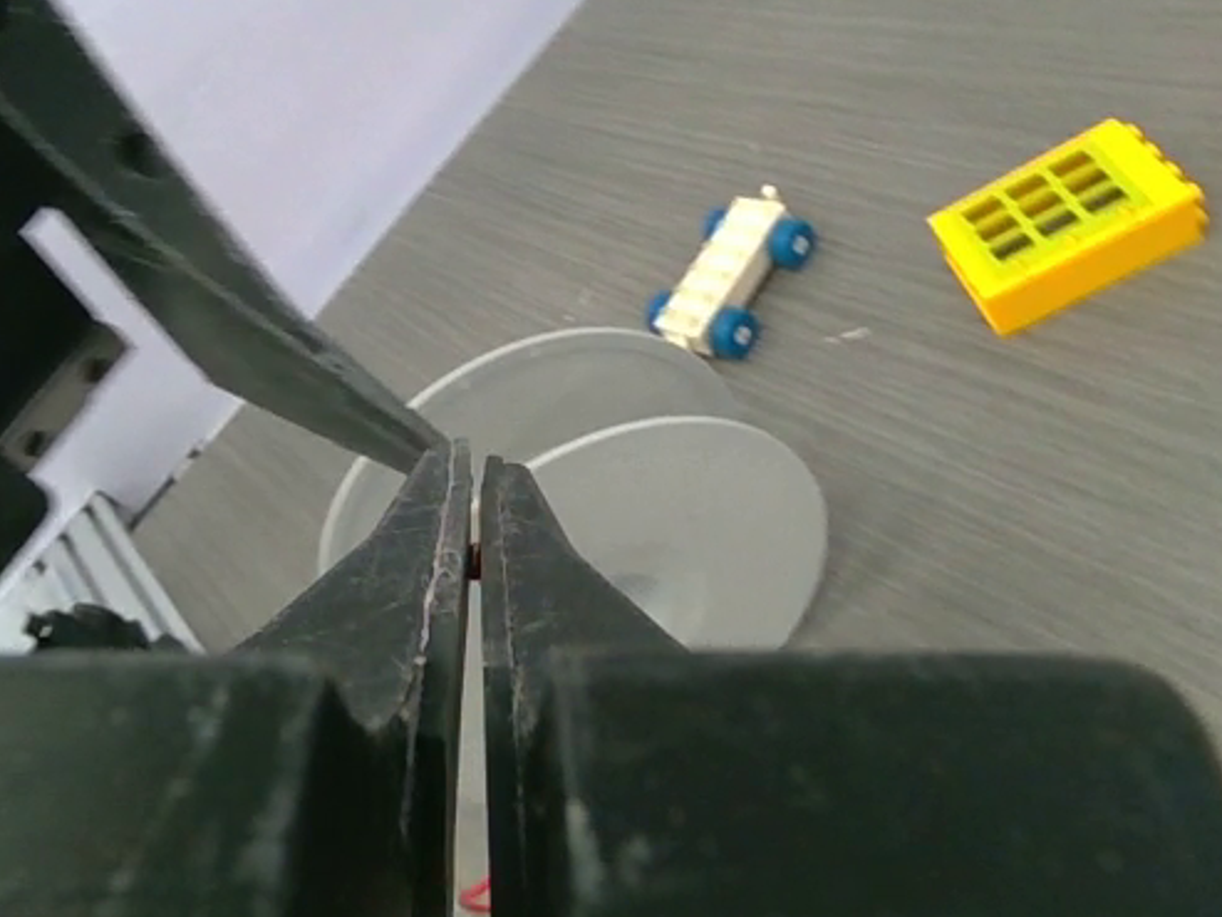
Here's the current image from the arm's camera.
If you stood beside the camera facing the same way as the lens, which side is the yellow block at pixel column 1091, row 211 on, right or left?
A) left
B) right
B
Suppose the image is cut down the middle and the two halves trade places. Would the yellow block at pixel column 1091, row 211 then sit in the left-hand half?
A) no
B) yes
B
